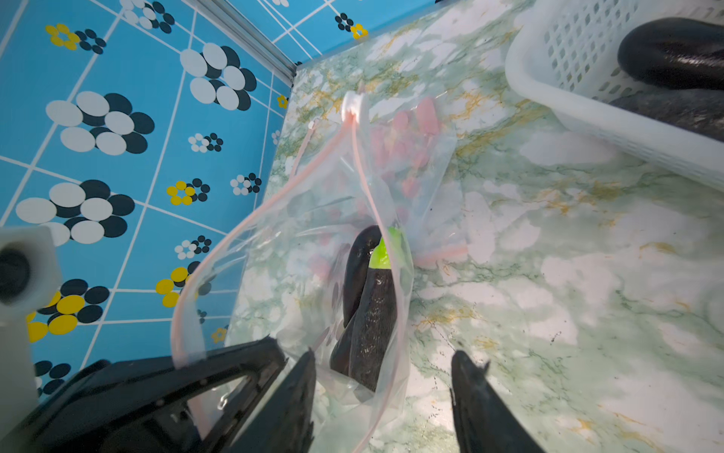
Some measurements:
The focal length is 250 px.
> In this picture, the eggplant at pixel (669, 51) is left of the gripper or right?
Right
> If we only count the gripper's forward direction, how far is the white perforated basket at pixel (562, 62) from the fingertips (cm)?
21.2 cm
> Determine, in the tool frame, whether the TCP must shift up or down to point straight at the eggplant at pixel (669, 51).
Up
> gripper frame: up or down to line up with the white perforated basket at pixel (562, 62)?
Up
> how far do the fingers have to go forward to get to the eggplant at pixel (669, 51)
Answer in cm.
18.3 cm
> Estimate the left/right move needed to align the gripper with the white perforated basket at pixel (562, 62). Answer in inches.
Right 6.7 in
